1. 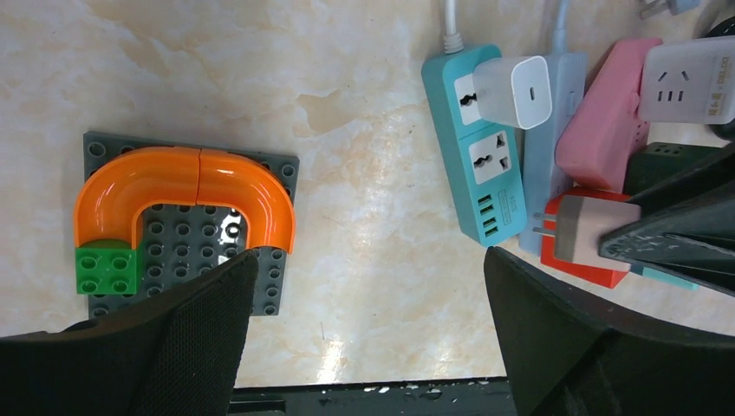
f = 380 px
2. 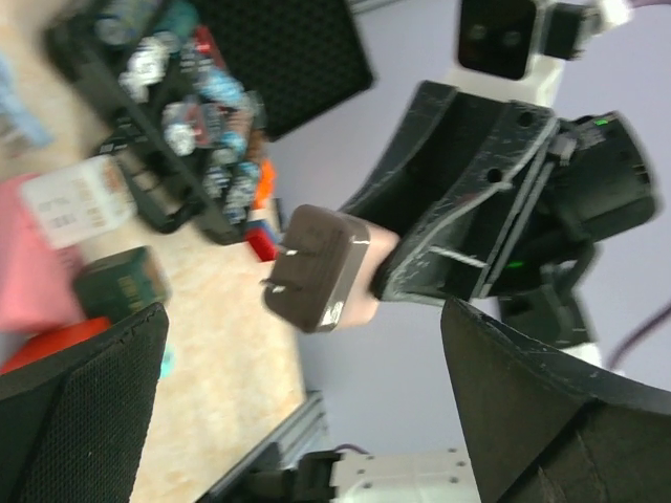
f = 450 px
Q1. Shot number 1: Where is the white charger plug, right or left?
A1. right

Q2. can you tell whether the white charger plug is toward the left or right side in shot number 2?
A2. left

